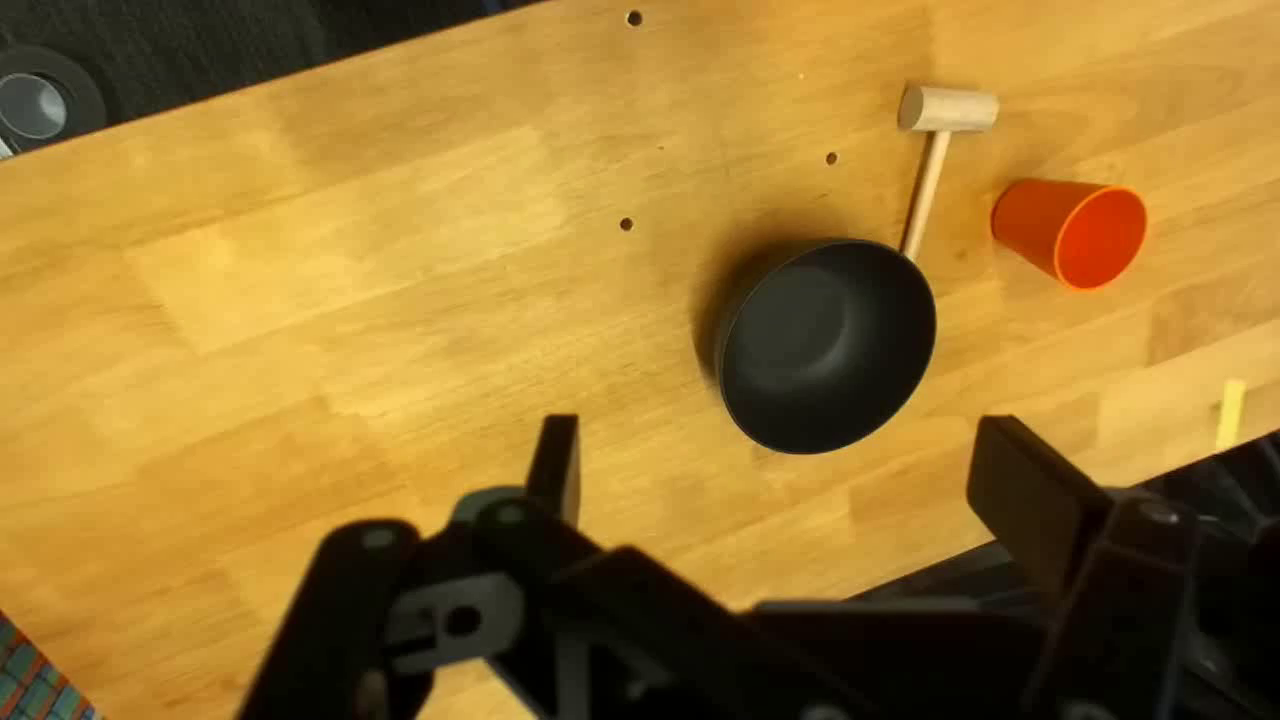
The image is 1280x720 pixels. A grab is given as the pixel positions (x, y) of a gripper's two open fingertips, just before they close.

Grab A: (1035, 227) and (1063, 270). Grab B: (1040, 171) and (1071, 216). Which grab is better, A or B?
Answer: B

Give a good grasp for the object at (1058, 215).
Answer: [[1044, 285], [1104, 175]]

